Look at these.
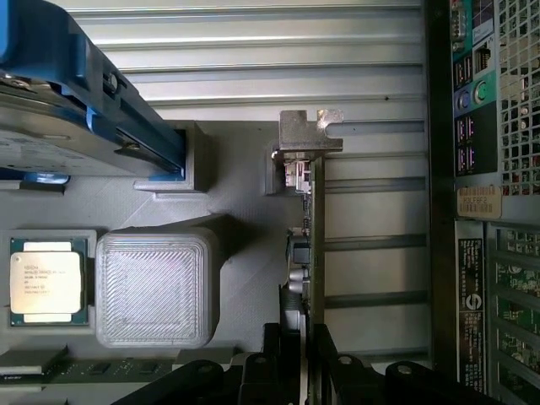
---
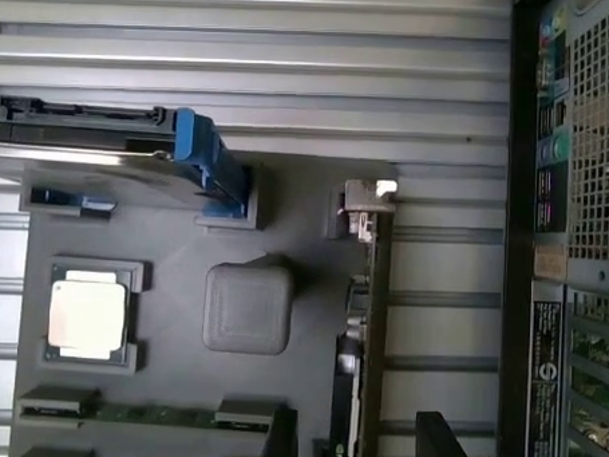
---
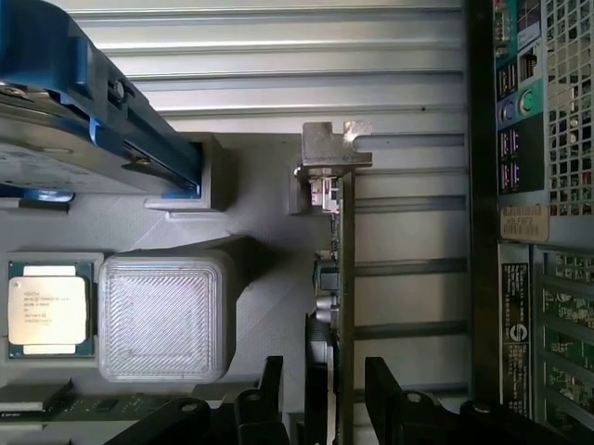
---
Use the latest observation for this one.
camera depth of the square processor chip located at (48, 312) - 197mm.
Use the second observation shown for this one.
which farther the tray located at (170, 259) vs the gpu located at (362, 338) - The tray.
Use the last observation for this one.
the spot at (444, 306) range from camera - 227mm.
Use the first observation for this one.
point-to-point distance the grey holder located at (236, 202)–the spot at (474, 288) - 162mm.
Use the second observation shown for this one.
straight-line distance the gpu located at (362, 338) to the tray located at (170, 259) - 132mm.
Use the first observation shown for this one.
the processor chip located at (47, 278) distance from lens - 197mm.
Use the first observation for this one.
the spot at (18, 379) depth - 188mm.
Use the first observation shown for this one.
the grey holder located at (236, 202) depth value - 217mm.
